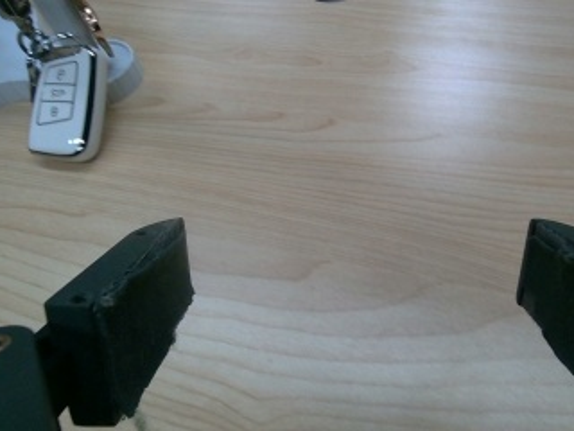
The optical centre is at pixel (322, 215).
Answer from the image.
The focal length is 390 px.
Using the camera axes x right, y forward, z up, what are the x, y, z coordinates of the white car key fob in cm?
(-14.5, 22.3, 7.0)
